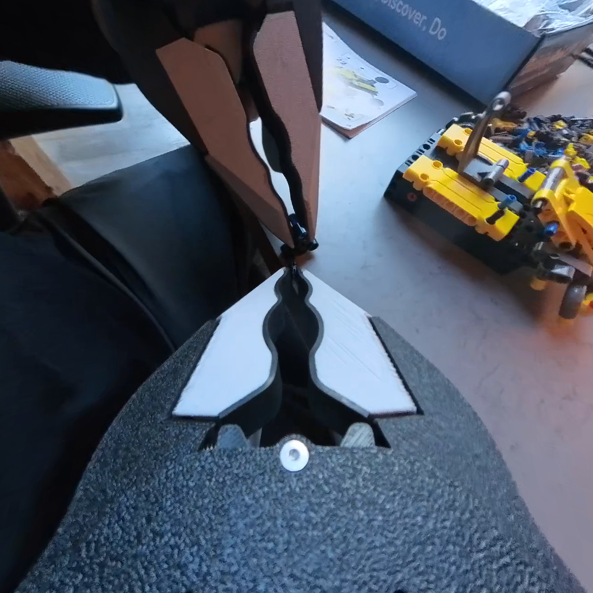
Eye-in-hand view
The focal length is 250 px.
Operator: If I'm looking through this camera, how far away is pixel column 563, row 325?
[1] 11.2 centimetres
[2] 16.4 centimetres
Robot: [2]
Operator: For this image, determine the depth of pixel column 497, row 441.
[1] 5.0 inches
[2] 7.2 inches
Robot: [1]
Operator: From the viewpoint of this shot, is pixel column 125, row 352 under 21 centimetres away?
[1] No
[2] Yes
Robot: [2]
